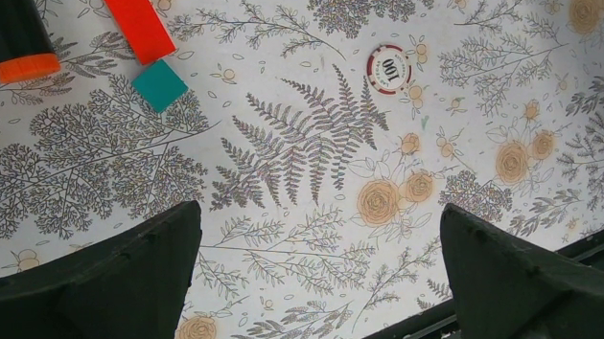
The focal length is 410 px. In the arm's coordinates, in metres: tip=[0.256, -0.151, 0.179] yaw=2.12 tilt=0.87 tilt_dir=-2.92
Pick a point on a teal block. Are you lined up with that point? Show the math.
Teal block: pixel (158, 84)
Going straight down, the gripper lands at: (239, 169)
Offset right in the picture ≈ -0.055 m
Offset up in the picture ≈ 0.057 m
Picture right, in the arm's axes = (cos(yaw), sin(yaw)) = (cos(2.12), sin(2.12)) = (-0.522, 0.853)
Picture up, in the arm's axes = (-sin(yaw), cos(yaw)) = (-0.853, -0.522)
Move = offset right × picture right + offset up × picture up = -0.055 × (-0.522, 0.853) + 0.057 × (-0.853, -0.522) = (-0.020, -0.077) m
New position = tip + move = (0.256, -0.151) + (-0.020, -0.077) = (0.236, -0.228) m
Length of the move = √((-0.020)² + (-0.077)²) = 0.080 m
Lined up (within 0.02 m)? 0.080 ≥ 0.02, so no
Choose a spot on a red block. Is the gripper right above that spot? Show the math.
Red block: pixel (142, 27)
Going straight down, the gripper lands at: (239, 169)
Offset right in the picture ≈ -0.064 m
Offset up in the picture ≈ 0.094 m
Picture right, in the arm's axes = (cos(yaw), sin(yaw)) = (cos(2.12), sin(2.12)) = (-0.522, 0.853)
Picture up, in the arm's axes = (-sin(yaw), cos(yaw)) = (-0.853, -0.522)
Move = offset right × picture right + offset up × picture up = -0.064 × (-0.522, 0.853) + 0.094 × (-0.853, -0.522) = (-0.047, -0.104) m
New position = tip + move = (0.256, -0.151) + (-0.047, -0.104) = (0.209, -0.255) m
Length of the move = √((-0.047)² + (-0.104)²) = 0.114 m
Lined up (within 0.02 m)? 0.114 ≥ 0.02, so no
